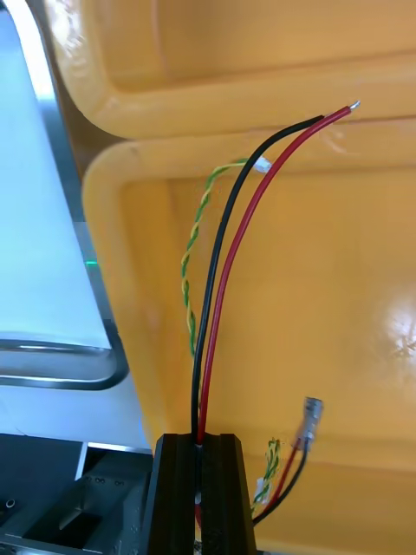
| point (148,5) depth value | 152 mm |
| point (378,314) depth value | 217 mm |
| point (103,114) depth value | 122 mm |
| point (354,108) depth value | 109 mm |
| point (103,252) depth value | 152 mm |
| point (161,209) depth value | 193 mm |
